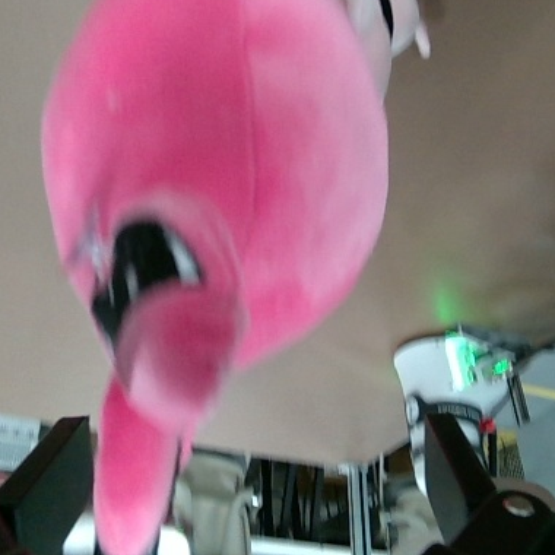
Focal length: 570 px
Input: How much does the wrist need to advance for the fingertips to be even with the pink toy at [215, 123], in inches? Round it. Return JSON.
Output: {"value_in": 3}
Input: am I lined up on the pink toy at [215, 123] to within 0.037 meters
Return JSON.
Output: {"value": false}
